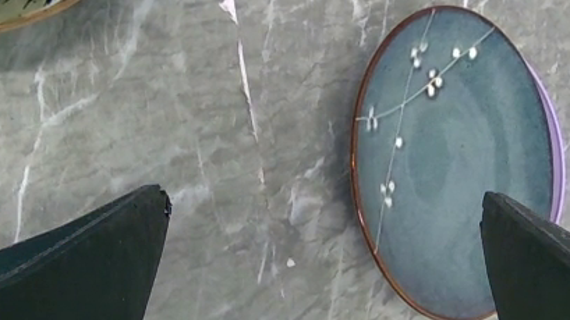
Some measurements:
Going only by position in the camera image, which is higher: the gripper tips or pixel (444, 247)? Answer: The gripper tips are higher in the camera image.
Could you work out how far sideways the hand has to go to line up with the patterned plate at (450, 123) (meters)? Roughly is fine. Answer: It's 0.08 meters right.
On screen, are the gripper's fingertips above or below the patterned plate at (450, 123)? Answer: The gripper's fingertips appear below the patterned plate at (450, 123) in the image.
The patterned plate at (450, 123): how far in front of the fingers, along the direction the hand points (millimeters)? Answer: It's 174 millimeters.
